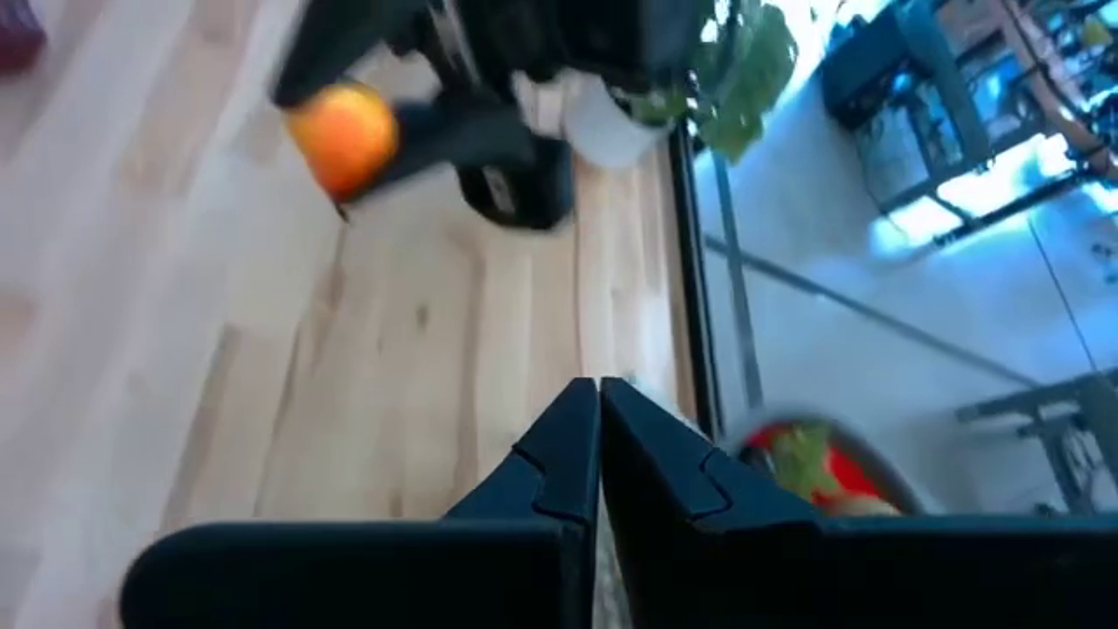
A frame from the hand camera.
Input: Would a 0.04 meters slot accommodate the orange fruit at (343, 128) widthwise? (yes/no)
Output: yes
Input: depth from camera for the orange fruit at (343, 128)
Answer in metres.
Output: The depth is 0.166 meters.
